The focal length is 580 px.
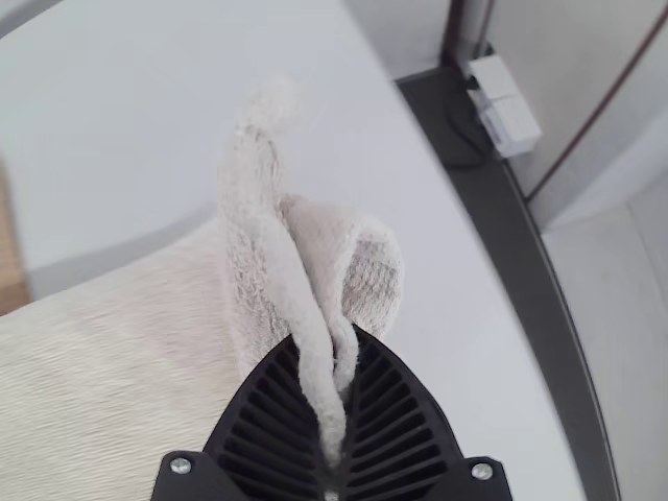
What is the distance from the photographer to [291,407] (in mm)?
123

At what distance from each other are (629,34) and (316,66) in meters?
0.464

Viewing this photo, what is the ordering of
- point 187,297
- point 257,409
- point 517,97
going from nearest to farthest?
point 257,409
point 187,297
point 517,97

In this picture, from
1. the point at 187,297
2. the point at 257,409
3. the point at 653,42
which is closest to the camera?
the point at 257,409

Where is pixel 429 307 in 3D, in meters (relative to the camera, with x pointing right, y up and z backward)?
(0.033, -0.017, -0.215)

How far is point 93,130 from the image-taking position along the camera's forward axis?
228mm

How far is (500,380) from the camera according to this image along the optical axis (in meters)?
0.210

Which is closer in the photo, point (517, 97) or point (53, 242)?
point (53, 242)

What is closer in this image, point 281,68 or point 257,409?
point 257,409

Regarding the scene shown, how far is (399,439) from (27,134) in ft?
0.735

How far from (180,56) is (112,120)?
0.137ft

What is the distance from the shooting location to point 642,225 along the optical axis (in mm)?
900

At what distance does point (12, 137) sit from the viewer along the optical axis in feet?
0.753

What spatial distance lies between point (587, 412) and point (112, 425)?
82.9 cm

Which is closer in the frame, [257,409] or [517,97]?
[257,409]

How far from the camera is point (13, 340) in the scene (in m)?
0.209

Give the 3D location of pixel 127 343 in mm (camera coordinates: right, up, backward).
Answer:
(-83, -32, -209)

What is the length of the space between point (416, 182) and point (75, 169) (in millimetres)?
147

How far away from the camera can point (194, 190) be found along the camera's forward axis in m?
0.222

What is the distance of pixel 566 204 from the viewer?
830mm

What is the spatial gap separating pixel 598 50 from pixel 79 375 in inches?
25.04

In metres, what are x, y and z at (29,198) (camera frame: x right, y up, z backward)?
(-0.141, 0.029, -0.223)

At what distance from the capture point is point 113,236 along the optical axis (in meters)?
0.218
